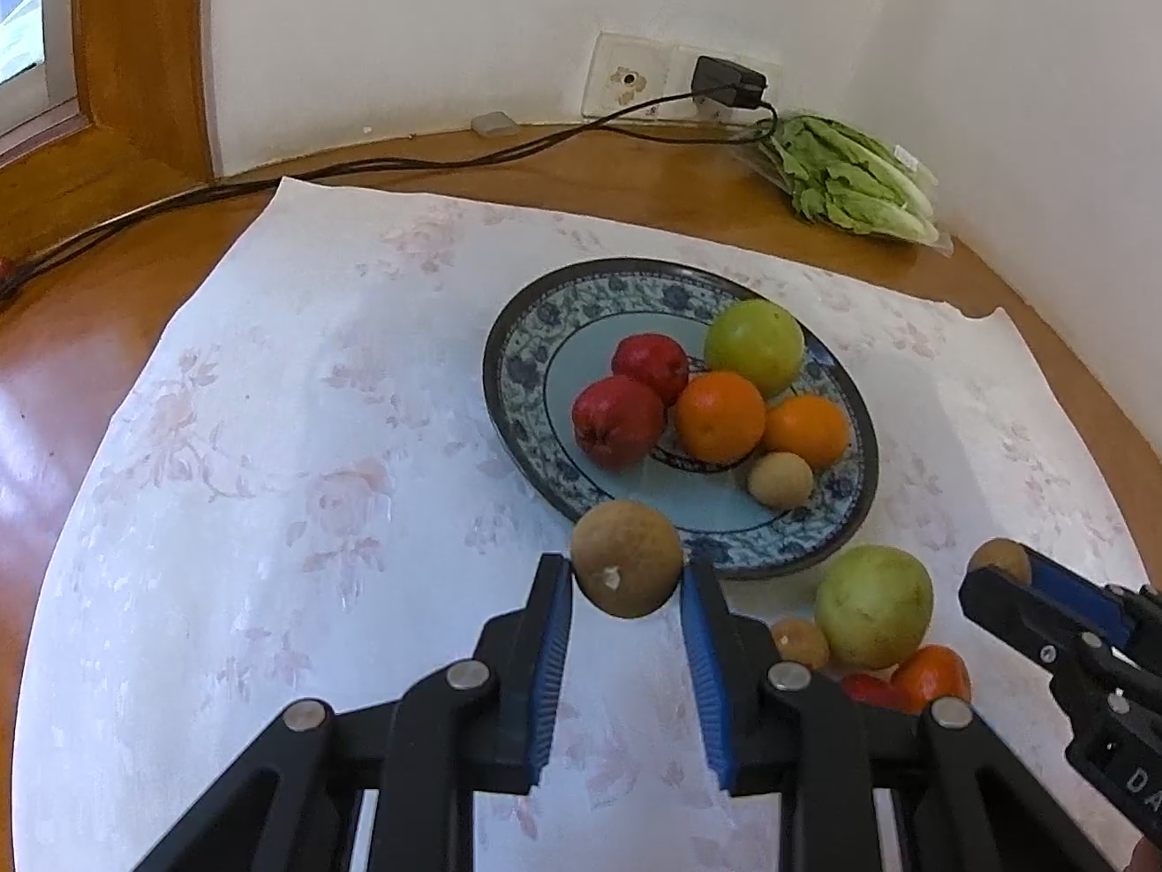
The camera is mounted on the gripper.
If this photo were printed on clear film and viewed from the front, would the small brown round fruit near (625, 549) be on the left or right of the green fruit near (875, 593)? Left
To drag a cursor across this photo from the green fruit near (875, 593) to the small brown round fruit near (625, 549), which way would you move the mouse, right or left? Left
